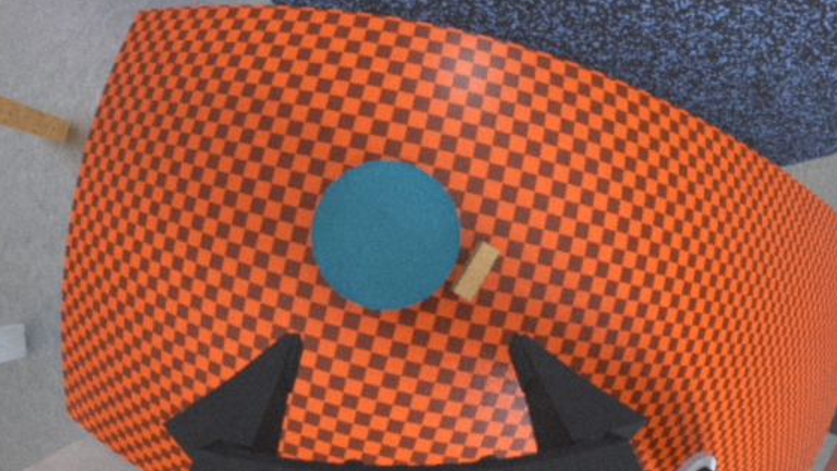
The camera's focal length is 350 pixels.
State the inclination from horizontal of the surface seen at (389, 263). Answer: 0°
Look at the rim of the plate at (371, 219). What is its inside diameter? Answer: 135 millimeters
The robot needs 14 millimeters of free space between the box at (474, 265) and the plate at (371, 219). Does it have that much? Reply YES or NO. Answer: NO
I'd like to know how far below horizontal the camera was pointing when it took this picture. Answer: 88°
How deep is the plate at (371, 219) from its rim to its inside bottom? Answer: 10 millimeters
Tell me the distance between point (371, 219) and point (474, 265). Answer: 104 millimeters
